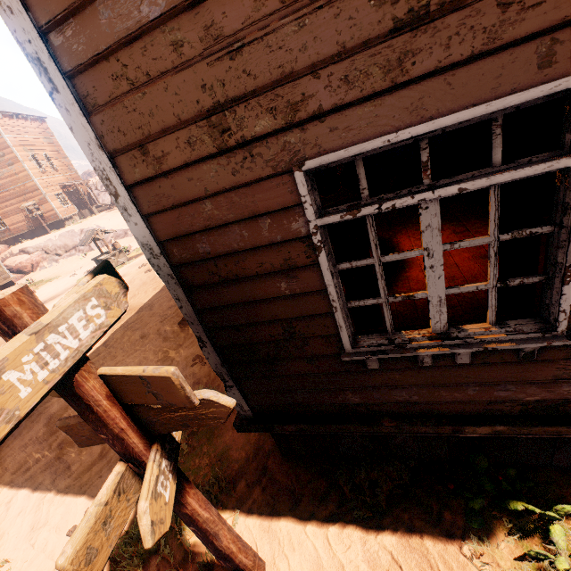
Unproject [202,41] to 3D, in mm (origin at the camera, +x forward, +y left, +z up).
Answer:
(1477, 431, 1262)

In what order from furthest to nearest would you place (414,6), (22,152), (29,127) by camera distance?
(29,127) → (22,152) → (414,6)

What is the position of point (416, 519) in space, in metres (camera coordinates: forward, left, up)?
(2.72, -1.24, -2.23)

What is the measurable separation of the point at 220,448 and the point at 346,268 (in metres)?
3.36

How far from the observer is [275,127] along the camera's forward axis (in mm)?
1595

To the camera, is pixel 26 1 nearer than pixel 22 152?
Yes

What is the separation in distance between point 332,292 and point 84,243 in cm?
1849

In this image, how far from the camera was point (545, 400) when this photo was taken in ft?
7.14

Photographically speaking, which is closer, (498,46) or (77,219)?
(498,46)

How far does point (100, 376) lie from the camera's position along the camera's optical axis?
61.4 inches

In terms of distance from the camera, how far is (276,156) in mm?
1682

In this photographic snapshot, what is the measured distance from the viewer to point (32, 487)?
15.2 ft

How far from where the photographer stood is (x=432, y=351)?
6.74ft

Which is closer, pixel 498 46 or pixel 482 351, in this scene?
pixel 498 46

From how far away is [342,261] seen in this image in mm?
2131

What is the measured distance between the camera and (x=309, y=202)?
1.75 m

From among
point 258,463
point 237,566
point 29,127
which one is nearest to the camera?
point 237,566

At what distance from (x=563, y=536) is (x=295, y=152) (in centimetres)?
353

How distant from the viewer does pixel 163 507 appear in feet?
5.27

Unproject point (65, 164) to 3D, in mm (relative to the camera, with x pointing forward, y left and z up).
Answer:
(33562, 25854, 14212)

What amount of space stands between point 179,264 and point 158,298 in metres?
8.79

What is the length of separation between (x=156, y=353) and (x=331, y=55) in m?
7.10

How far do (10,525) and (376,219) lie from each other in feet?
28.7
